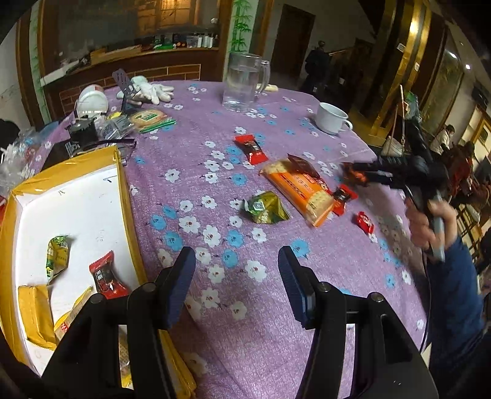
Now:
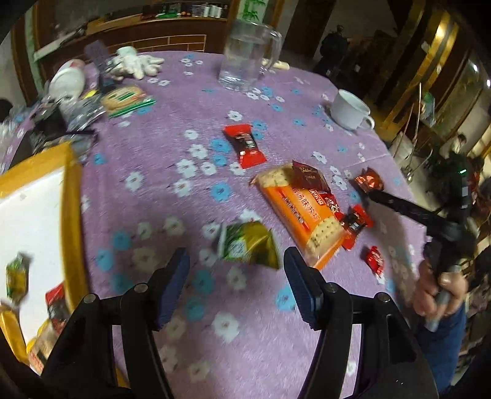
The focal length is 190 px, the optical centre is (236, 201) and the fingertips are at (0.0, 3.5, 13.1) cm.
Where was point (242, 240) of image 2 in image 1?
[260, 201]
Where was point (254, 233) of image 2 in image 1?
[268, 196]
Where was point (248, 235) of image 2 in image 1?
[264, 198]
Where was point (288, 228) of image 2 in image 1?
[290, 200]
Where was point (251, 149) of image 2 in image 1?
[256, 151]
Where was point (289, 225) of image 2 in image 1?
[291, 197]
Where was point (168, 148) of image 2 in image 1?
[194, 153]
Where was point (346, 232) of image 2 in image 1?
[336, 201]
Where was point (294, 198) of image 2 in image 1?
[292, 179]
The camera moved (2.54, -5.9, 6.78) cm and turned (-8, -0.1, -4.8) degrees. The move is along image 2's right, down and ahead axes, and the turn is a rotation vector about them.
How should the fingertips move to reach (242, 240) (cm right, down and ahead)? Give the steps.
Match in image 1: (260, 201)
Lens distortion: small
Corrected for the turn = (260, 201) rotated by (8, 0.1, 4.8) degrees = (262, 176)
Shift in y = 176 - 240 = -64 px
Pixels from centre = 176 - 201 = -25 px
Depth = (focal length * move down - pixels from centre * move ahead) / shift = (190 * (-5.9) - (-25) * 6.78) / (-64) = (-1121 - (-169.5)) / (-64) = -951.5 / (-64) = 14.9 cm
Right of the camera ≈ 0.5 cm
Down from the camera ≈ 3.2 cm
Offset = (right, down, depth) - fingertips = (0.5, 3.2, 14.9) - (0.0, 3.5, 13.1) = (0.5, -0.3, 1.8) cm
Would closing now pinch that exact spot? no
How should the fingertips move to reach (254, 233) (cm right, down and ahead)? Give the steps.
Match in image 1: (268, 196)
Lens distortion: small
Corrected for the turn = (268, 196) rotated by (8, 0.1, 4.8) degrees = (270, 172)
Shift in y = 172 - 233 = -61 px
Pixels from centre = 172 - 201 = -29 px
Depth = (focal length * move down - pixels from centre * move ahead) / shift = (190 * (-5.9) - (-29) * 6.78) / (-61) = (-1121 - (-196.62)) / (-61) = -924.38 / (-61) = 15.2 cm
Right of the camera = (x - centre x) * depth / focal length = (254 - 236) * 15.2 / 190 = 1.4 cm
Down from the camera = (y - centre y) * depth / focal length = (233 - 201) * 15.2 / 190 = 2.6 cm
Offset = (right, down, depth) - fingertips = (1.4, 2.6, 15.2) - (0.0, 3.5, 13.1) = (1.4, -0.9, 2.1) cm
Would closing now pinch that exact spot? no
